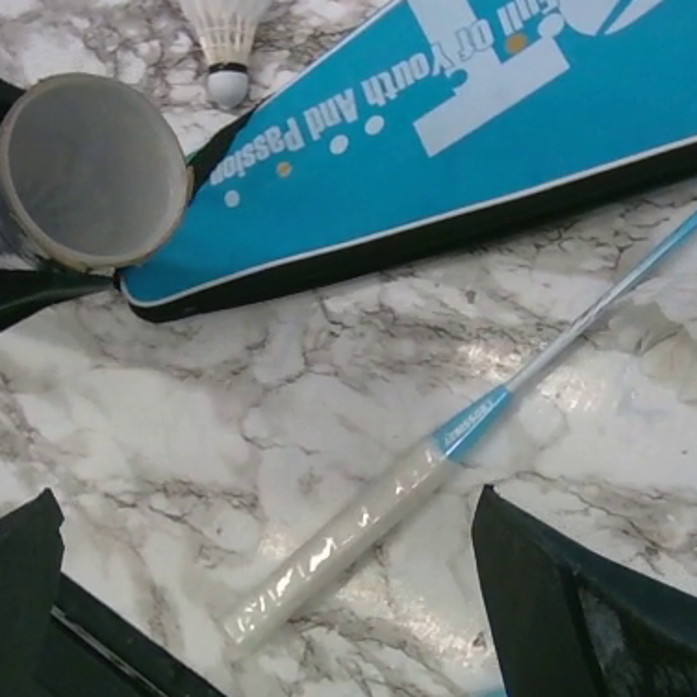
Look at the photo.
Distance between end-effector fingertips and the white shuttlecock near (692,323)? 22.8 cm away.
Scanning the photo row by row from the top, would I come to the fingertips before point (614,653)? Yes.
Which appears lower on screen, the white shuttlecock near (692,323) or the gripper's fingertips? The gripper's fingertips are lower in the 2D image.
